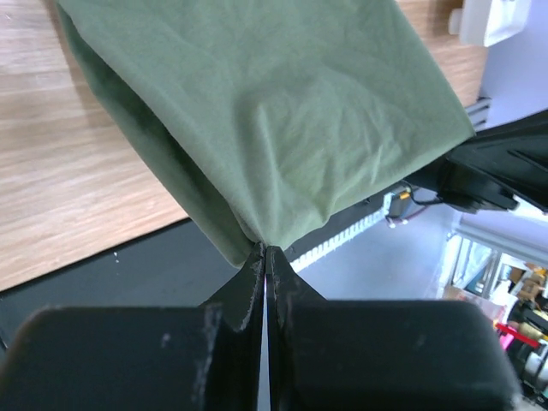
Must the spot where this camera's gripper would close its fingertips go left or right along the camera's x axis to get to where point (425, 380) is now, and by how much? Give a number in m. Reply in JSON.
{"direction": "right", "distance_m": 0.017}

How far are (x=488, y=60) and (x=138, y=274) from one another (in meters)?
0.729

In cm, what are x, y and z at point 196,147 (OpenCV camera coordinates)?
(-4.1, -3.1, 17.6)

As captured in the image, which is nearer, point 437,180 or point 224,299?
point 224,299

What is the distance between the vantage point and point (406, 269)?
2.214 ft

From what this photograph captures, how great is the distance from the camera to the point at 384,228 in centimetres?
54.9

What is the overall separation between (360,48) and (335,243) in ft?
0.895

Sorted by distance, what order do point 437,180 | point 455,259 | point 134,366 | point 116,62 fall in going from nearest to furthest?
point 134,366, point 116,62, point 437,180, point 455,259

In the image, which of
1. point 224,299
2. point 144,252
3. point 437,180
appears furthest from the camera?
point 437,180

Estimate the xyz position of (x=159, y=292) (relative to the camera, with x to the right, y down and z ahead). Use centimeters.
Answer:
(-10.3, 7.6, 29.9)

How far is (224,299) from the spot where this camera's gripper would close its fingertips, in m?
0.067

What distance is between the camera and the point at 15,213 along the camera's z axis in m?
0.211

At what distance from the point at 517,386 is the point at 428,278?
33.18 inches

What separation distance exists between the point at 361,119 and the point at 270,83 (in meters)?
0.071

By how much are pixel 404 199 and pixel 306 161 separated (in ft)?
1.294

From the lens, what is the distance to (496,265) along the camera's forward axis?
3.976 ft

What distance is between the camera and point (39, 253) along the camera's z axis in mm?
228

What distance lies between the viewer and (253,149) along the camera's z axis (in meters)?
0.207

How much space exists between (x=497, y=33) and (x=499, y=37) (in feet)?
0.085

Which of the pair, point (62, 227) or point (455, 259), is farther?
point (455, 259)

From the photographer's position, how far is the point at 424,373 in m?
0.030

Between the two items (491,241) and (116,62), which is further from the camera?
(491,241)

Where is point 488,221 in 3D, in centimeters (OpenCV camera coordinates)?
(47.6, 3.1, 74.3)

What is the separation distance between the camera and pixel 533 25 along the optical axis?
579mm

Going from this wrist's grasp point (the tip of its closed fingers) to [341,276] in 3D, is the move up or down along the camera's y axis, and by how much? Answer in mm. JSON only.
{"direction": "down", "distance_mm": 86}

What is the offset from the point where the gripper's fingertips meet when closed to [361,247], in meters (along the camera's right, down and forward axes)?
(0.137, 0.043, 0.368)

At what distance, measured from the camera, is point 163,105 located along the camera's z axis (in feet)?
0.606
